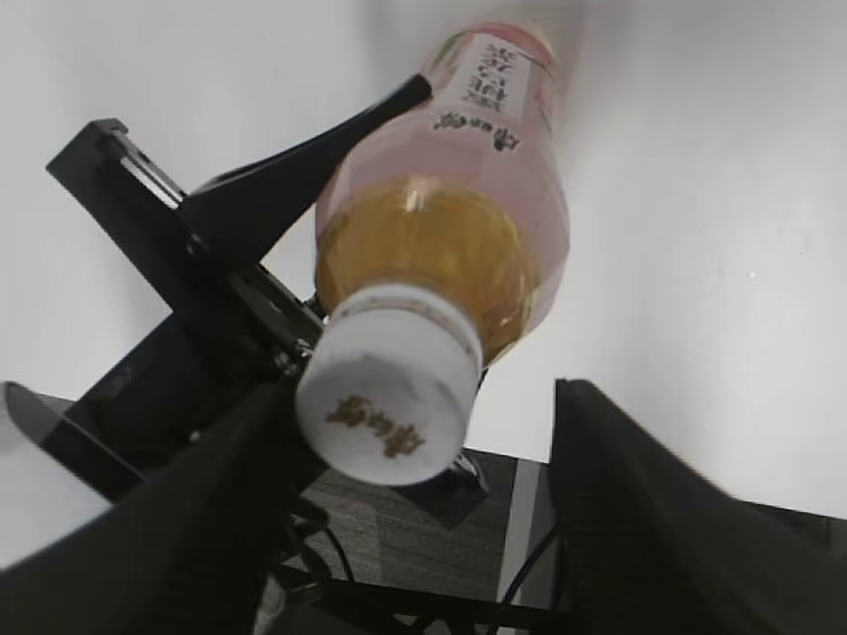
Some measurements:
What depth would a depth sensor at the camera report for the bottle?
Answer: 12.0 centimeters
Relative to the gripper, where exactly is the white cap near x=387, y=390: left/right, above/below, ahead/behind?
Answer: left by 0.5 centimeters, up by 2.0 centimeters, back by 1.7 centimeters
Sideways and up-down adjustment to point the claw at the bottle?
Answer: right by 0.5 centimeters, up by 3.7 centimeters
